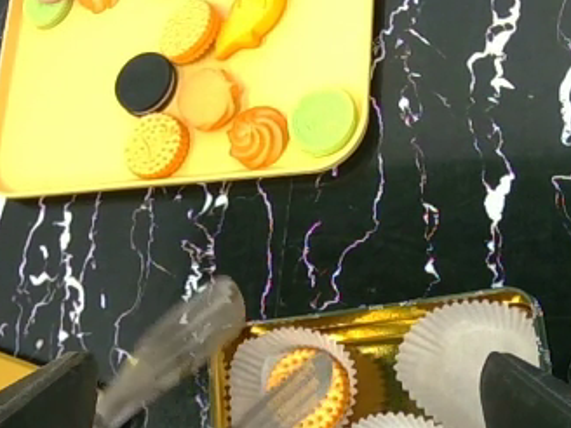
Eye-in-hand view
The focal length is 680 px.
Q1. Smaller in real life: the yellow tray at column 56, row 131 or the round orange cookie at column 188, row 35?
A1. the round orange cookie

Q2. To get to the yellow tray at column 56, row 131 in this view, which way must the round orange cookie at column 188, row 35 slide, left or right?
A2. left

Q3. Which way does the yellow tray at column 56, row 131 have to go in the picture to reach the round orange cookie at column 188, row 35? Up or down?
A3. up

